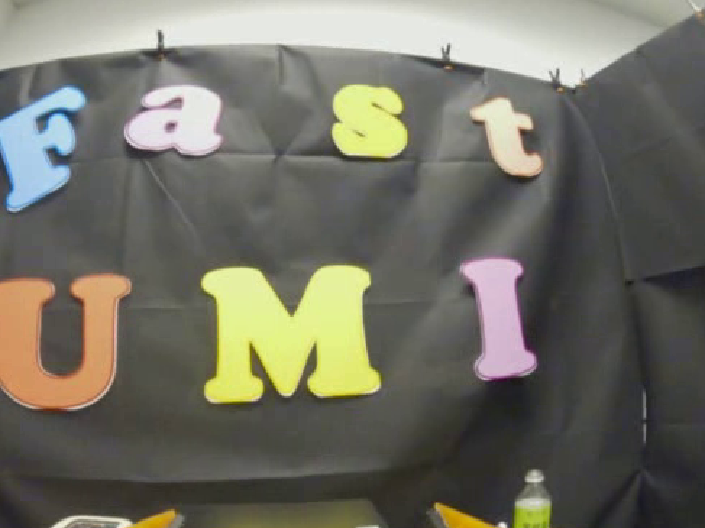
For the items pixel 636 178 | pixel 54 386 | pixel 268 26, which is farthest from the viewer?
pixel 268 26

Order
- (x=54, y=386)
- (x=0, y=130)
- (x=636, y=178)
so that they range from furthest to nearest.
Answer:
(x=636, y=178), (x=0, y=130), (x=54, y=386)

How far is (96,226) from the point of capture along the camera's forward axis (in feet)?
2.860

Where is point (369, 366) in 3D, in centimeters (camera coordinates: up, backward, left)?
(-23.5, -91.5, -3.7)

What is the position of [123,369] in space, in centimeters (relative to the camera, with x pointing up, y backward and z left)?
(-21.9, -78.3, 43.2)

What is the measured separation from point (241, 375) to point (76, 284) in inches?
15.70

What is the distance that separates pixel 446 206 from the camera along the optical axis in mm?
1099

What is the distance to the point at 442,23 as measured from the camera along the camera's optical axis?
4.837ft

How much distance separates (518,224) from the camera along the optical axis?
1.107 metres

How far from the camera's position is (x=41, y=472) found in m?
0.647

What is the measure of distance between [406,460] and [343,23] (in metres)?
1.476

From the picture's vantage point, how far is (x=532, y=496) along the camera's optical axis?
60.9cm

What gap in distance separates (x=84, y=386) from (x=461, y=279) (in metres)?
0.829

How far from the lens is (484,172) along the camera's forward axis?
1153 millimetres

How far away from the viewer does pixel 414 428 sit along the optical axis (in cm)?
86.9

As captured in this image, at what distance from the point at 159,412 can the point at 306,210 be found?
1.890 ft

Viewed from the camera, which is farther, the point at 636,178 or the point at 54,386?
the point at 636,178

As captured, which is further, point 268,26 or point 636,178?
point 268,26

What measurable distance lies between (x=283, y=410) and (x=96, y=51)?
128.5cm

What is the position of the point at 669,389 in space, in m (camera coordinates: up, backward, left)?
(-0.314, -0.920, -0.804)

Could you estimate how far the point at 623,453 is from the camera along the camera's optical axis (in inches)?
36.56

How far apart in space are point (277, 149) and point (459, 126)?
1.656ft

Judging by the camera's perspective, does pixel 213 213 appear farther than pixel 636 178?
No
